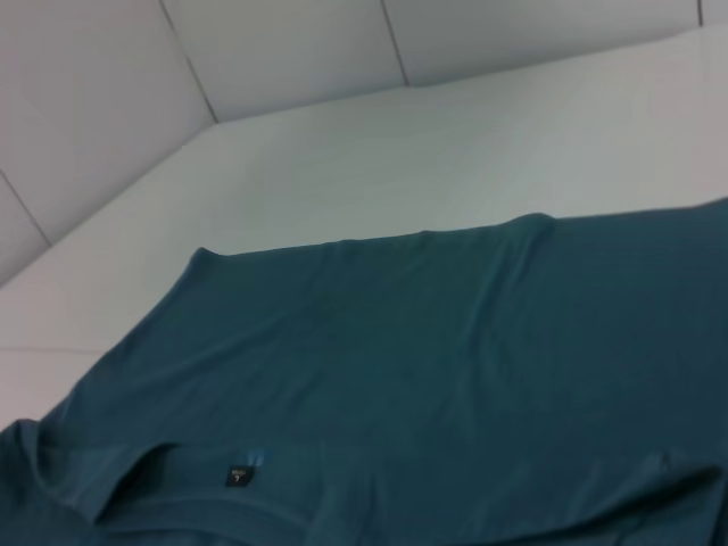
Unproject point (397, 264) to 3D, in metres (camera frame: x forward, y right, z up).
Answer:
(0.598, 0.023, 0.009)

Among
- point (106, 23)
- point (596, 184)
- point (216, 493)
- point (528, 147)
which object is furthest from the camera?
point (106, 23)

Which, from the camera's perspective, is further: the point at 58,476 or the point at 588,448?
the point at 58,476

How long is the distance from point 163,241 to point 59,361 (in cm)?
21.8

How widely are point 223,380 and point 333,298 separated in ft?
0.375

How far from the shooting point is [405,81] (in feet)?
3.349

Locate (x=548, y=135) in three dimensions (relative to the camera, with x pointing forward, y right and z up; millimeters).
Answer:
(718, 185, 144)

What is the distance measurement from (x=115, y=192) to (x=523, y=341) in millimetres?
809

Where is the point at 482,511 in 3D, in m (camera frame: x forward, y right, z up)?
(0.352, 0.057, -0.120)

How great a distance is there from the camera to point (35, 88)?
3.127 feet

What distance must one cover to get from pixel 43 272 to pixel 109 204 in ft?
0.626

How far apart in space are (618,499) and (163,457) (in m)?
0.300

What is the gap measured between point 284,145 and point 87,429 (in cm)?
56.7

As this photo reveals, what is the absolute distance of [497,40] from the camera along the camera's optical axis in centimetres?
93.0

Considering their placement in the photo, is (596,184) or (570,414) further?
(596,184)

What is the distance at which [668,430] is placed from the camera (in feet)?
1.160

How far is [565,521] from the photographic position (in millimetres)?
329

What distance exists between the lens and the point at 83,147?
3.346 feet

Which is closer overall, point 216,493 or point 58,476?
point 216,493

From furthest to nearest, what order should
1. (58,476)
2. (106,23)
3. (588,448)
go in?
1. (106,23)
2. (58,476)
3. (588,448)

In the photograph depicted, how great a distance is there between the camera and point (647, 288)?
455mm

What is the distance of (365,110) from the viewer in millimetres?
1003

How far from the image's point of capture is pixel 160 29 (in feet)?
3.698
